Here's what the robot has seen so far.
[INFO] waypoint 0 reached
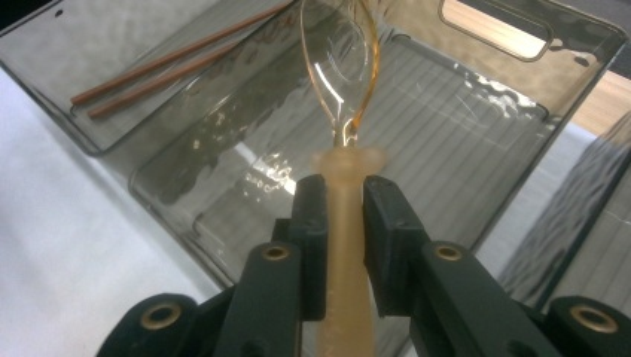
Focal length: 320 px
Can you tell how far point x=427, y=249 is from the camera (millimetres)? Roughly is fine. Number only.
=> 71
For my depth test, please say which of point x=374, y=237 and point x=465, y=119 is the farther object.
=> point x=465, y=119
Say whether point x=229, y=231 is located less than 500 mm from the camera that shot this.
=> Yes
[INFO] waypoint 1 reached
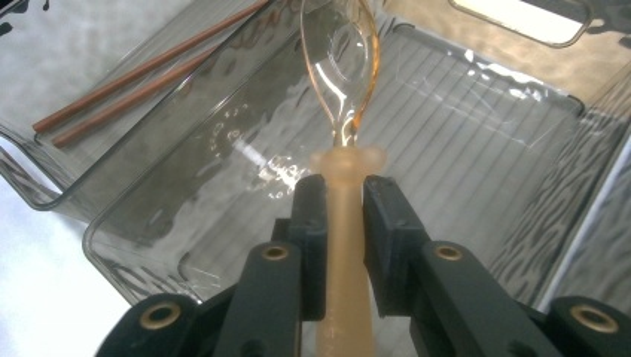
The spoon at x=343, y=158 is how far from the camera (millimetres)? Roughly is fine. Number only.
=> 90
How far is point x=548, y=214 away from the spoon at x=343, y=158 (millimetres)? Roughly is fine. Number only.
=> 120
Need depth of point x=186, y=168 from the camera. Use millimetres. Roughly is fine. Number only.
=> 168
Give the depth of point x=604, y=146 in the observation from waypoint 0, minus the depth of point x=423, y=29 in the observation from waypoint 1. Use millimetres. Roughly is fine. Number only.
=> -55
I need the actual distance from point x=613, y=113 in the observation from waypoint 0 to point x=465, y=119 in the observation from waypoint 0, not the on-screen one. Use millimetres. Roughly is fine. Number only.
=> 115
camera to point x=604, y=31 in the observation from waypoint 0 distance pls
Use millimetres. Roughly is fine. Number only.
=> 211
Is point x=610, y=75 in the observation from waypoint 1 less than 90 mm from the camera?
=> No
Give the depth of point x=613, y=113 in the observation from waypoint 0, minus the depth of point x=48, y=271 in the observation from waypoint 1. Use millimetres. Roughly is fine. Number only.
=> 40
